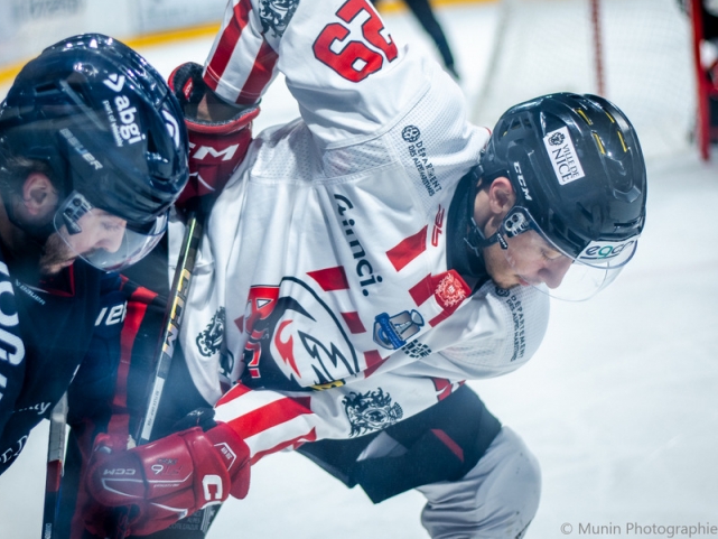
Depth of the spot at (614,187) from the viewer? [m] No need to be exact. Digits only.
1.7
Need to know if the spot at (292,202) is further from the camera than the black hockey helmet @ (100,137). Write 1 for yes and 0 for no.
1
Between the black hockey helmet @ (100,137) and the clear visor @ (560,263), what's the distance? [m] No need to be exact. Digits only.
0.7
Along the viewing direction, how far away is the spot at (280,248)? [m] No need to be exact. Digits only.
1.8
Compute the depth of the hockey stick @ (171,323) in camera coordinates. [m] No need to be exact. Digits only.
1.9
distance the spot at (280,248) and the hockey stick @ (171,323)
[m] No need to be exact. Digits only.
0.2
